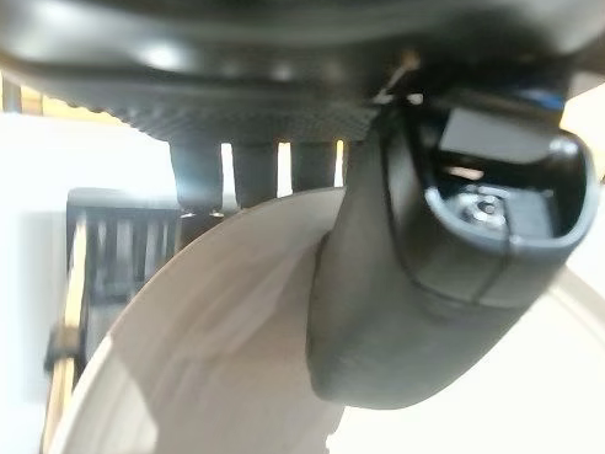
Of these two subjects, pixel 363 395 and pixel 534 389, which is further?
pixel 534 389

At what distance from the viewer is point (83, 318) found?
12.8cm

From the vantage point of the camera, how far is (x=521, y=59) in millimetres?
55

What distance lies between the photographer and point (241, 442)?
102mm

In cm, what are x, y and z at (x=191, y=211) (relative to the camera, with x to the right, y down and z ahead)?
(-3.0, -0.4, 10.0)

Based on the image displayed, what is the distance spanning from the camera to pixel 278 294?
4.05 inches

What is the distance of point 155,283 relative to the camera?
0.093 m

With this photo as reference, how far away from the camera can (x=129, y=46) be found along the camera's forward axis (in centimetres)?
5.2

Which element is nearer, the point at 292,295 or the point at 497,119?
the point at 497,119

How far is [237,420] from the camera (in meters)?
0.103

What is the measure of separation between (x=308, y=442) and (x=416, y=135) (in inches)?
3.68

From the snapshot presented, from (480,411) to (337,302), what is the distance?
80 mm

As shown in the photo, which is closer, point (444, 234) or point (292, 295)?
point (444, 234)

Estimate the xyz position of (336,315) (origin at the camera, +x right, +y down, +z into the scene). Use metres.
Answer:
(0.007, 0.019, 0.079)

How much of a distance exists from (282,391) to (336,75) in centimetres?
8.7

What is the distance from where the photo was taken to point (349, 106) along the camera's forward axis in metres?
0.066
